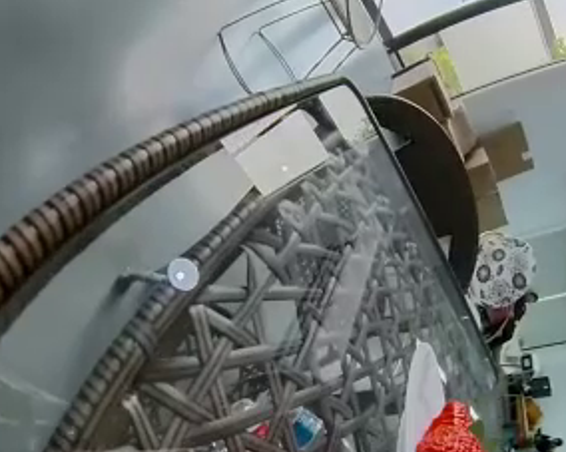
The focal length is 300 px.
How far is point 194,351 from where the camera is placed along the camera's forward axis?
0.373ft

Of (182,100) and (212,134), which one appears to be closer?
(212,134)

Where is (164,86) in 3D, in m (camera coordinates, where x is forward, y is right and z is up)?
(0.963, -0.371, 0.423)

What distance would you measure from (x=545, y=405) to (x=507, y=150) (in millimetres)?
4282

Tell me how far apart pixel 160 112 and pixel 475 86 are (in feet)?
11.121

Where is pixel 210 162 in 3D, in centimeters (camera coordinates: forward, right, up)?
(15.3, -3.4, 3.0)

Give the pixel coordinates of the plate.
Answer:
(421, 403)

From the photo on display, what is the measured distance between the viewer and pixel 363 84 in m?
2.245

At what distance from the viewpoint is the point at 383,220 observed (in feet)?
0.899

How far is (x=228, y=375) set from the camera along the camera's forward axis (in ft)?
0.386

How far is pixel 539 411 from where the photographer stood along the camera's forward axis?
2.943 m

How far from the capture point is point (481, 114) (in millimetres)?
2824

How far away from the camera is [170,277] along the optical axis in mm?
120

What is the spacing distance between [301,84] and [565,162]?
3.920 m

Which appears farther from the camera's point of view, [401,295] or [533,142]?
[533,142]

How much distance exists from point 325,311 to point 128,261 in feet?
0.354

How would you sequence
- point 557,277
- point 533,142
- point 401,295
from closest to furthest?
point 401,295 → point 533,142 → point 557,277

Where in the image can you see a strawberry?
(451,433)

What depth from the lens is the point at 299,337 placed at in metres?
0.152
